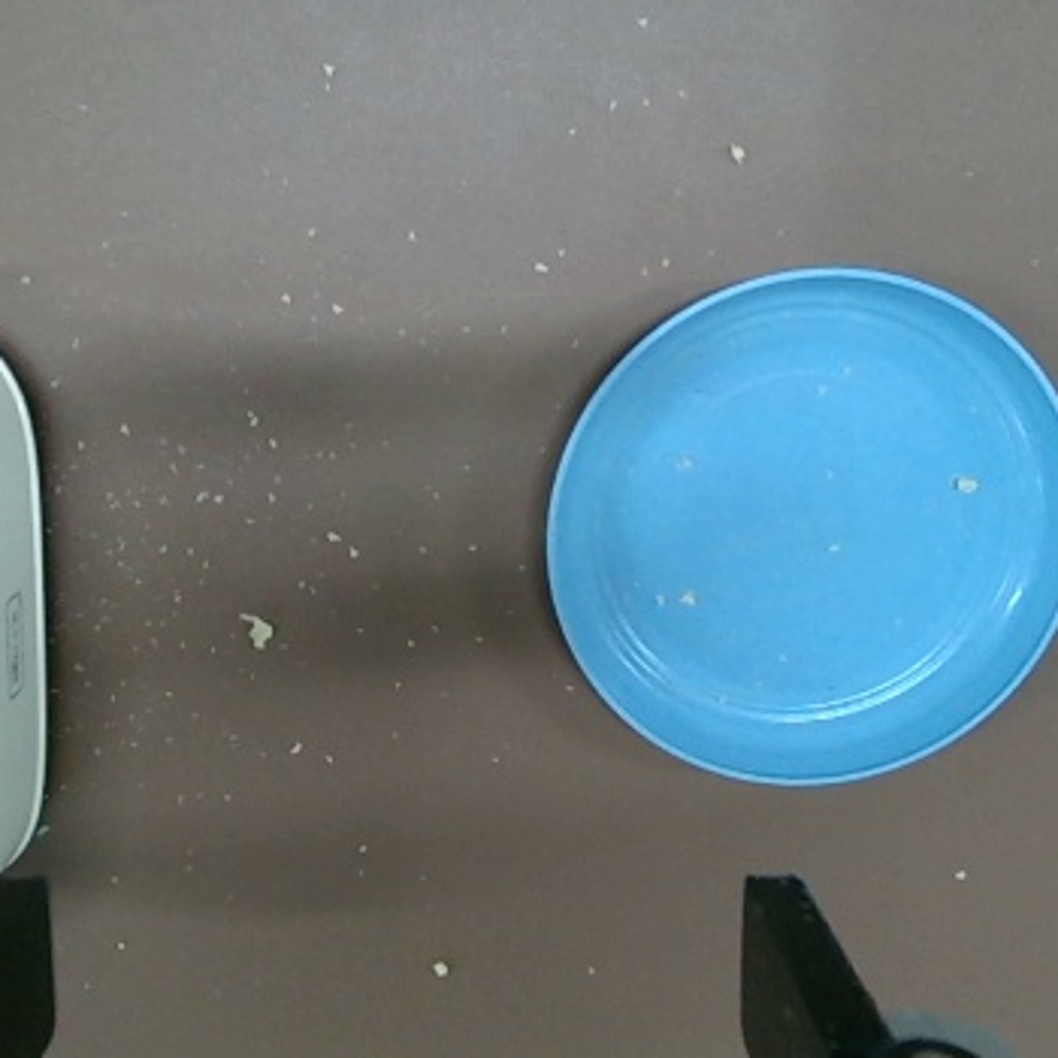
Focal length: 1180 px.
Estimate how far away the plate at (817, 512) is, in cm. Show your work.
Actual size ≈ 19.8 cm
Opposite edges: (817, 270), (817, 781)
Apparent size = 781 - 270 = 511 px
Depth = focal length * actual size / apparent size = 1180 * 19.8 / 511 = 45.7 cm
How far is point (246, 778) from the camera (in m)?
0.47
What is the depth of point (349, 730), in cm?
46.9
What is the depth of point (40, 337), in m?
0.43
